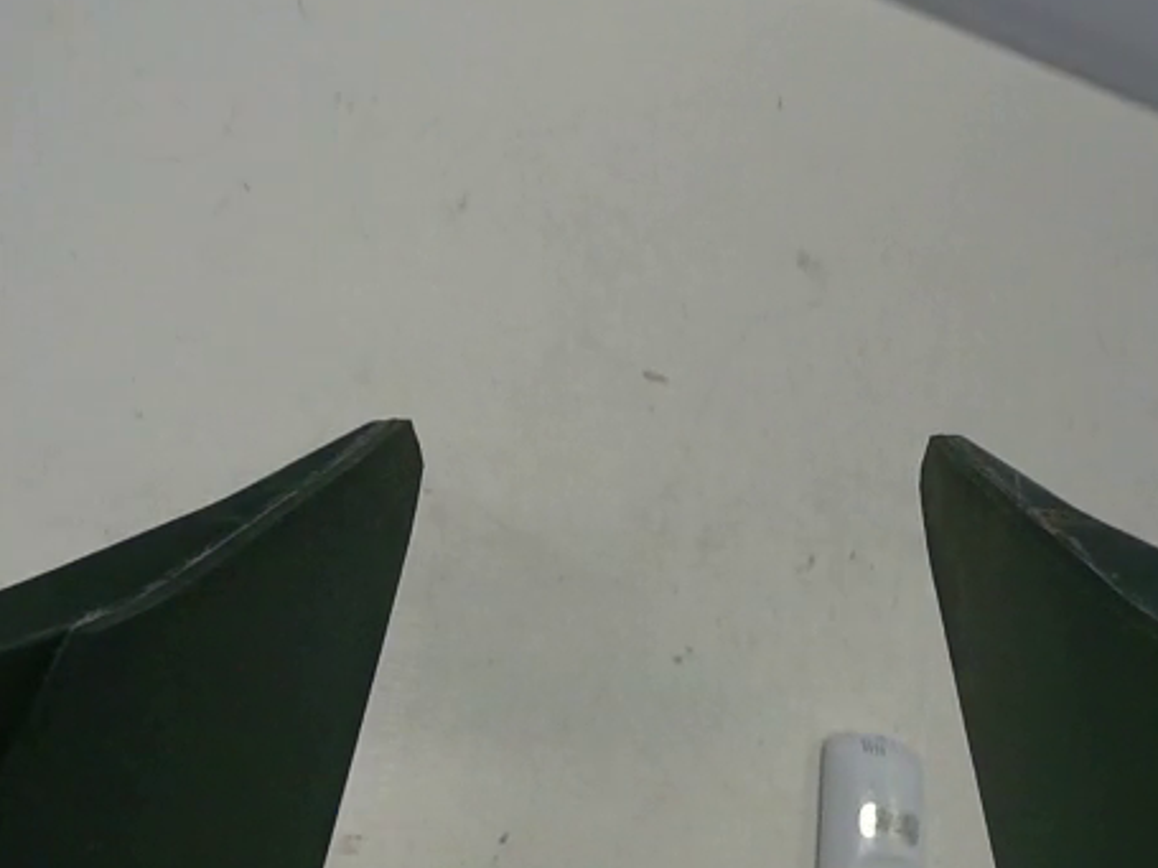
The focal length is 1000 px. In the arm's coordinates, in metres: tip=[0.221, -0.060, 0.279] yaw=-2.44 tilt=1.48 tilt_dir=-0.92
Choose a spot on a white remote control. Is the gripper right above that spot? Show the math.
White remote control: pixel (871, 803)
Where the gripper would land: (361, 762)
Offset right in the picture ≈ 0.212 m
Offset up in the picture ≈ 0.001 m
Picture right, in the arm's axes = (cos(yaw), sin(yaw)) = (cos(-2.44), sin(-2.44)) = (-0.764, -0.645)
Picture up, in the arm's axes = (-sin(yaw), cos(yaw)) = (0.645, -0.764)
Move = offset right × picture right + offset up × picture up = 0.212 × (-0.764, -0.645) + 0.001 × (0.645, -0.764) = (-0.161, -0.138) m
Target = tip + move = (0.221, -0.060) + (-0.161, -0.138) = (0.060, -0.198) m
Length of the move = √((-0.161)² + (-0.138)²) = 0.212 m
Lined up (within 0.02 m)? 0.212 ≥ 0.02, so no
